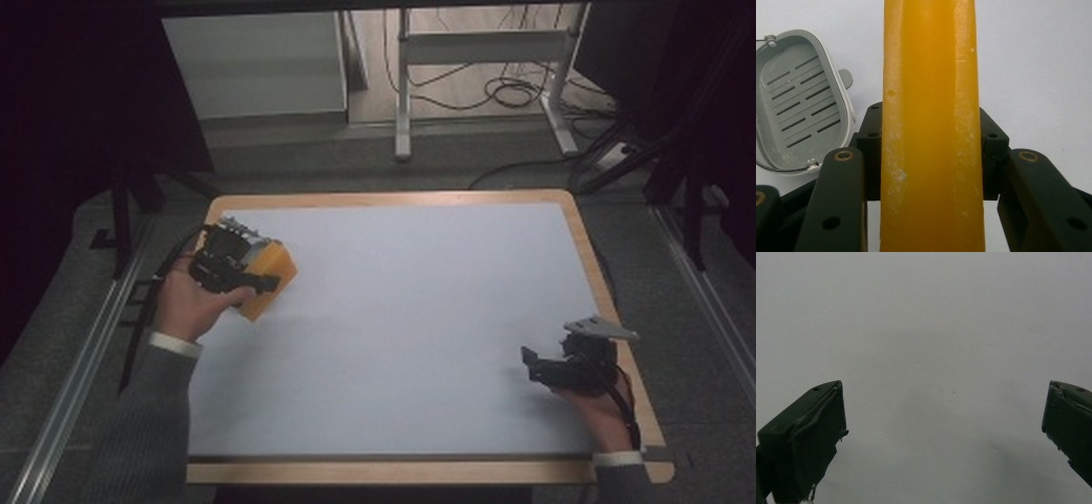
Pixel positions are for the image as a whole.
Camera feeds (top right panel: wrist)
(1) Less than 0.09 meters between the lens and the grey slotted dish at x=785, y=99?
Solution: No.
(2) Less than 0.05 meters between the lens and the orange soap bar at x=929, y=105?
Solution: No.
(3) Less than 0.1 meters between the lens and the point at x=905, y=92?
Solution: Yes.
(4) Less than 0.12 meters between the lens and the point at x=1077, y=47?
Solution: No.
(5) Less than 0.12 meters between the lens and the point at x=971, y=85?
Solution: Yes.
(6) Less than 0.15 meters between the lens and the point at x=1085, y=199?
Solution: Yes.
